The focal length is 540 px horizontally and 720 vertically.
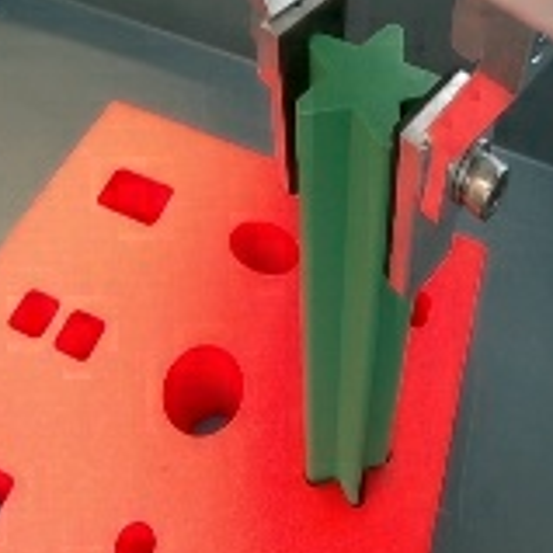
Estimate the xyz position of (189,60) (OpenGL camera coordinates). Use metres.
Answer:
(-0.068, 0.128, -0.448)

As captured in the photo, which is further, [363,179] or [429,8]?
[429,8]

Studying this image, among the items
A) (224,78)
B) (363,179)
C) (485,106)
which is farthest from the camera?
(224,78)

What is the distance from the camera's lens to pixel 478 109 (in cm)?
10.8

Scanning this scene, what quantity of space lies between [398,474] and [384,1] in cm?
26.4

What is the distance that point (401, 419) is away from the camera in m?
0.231

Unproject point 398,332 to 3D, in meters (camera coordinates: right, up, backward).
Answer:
(0.037, -0.013, -0.163)

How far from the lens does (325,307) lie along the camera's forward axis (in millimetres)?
162

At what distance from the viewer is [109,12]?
18.96 inches

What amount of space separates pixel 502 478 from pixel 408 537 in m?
0.091

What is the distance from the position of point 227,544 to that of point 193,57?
12.79 inches

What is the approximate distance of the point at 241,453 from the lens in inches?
8.83

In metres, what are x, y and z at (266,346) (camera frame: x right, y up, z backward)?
(-0.004, -0.024, -0.251)

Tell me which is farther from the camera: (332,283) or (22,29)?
(22,29)

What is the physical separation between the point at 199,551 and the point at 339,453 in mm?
60

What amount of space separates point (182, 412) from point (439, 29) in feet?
0.864

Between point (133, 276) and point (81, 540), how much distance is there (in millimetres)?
99

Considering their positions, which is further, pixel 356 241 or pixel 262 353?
pixel 262 353

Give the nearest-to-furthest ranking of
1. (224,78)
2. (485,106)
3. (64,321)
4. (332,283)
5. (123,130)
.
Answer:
(485,106) → (332,283) → (64,321) → (123,130) → (224,78)

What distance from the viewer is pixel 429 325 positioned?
25.6cm

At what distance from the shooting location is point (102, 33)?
46.8cm

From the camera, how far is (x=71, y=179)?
306 mm

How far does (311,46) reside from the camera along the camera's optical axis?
0.136 metres
